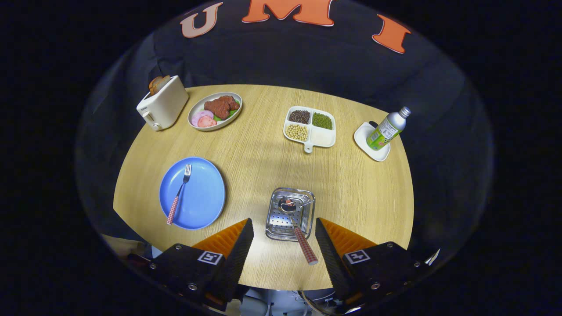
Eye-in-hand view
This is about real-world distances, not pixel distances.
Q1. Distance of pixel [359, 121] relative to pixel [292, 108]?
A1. 243 mm

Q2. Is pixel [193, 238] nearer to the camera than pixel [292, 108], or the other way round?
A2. pixel [193, 238]

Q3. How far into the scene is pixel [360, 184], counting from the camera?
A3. 328 mm

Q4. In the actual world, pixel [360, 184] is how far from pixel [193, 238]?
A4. 441 mm

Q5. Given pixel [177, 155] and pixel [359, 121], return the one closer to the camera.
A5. pixel [177, 155]

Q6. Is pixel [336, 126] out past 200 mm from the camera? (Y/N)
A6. Y

